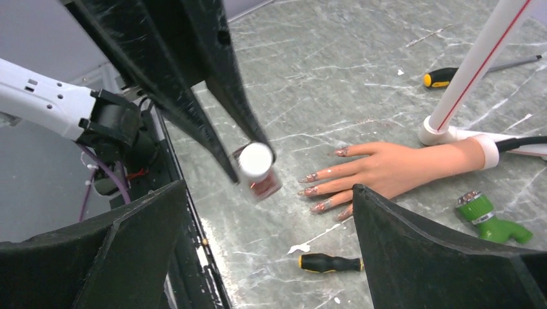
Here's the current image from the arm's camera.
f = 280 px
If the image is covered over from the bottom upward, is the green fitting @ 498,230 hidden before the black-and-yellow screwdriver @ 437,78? yes
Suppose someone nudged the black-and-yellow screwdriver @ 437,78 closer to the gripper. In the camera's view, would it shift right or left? left
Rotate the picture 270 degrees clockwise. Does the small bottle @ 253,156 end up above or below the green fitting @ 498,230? below
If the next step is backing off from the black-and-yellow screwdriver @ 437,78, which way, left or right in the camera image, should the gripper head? left
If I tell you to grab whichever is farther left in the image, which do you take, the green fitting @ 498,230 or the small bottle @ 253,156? the small bottle
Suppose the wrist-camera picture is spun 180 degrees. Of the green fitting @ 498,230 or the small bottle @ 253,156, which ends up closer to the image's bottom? the small bottle
